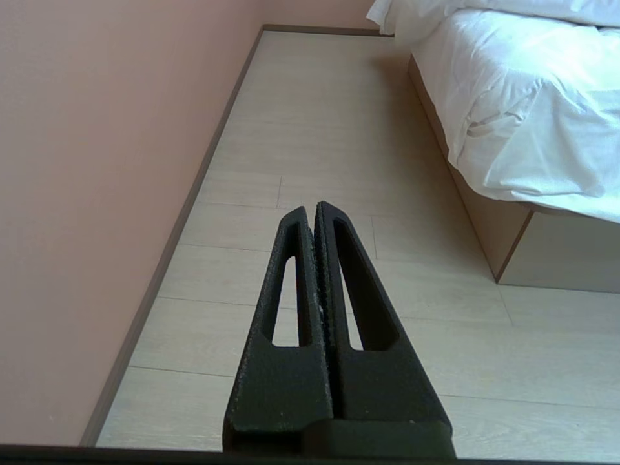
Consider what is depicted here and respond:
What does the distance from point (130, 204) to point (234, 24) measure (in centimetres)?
125.6

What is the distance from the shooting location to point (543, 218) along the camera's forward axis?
0.97 meters

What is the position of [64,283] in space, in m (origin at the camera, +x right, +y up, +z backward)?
(-0.358, -0.074, -0.578)

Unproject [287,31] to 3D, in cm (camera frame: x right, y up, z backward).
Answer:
(-15.0, 129.5, -270.9)

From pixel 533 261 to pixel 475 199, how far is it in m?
0.26

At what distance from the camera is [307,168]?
147.7 cm

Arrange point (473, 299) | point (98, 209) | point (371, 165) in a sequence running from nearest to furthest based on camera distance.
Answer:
point (98, 209), point (473, 299), point (371, 165)

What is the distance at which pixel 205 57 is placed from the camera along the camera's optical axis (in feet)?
4.25

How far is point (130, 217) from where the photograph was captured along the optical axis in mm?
808

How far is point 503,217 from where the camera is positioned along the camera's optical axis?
1.08 metres

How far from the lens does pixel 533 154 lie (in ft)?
2.77

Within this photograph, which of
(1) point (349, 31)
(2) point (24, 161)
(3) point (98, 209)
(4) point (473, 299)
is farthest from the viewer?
(1) point (349, 31)

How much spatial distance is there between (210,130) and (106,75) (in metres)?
0.79

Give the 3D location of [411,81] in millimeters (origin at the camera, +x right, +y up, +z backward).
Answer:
(500, 754, -2140)

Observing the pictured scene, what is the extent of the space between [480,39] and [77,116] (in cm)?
82.7

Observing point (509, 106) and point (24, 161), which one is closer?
point (24, 161)

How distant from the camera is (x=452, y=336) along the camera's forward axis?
38.66 inches

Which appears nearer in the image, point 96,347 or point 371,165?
point 96,347

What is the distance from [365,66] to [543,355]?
5.837 feet

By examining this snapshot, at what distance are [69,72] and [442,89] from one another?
2.883ft

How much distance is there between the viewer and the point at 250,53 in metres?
2.25

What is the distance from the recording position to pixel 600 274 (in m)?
1.09

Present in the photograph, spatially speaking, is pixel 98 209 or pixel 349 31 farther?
pixel 349 31
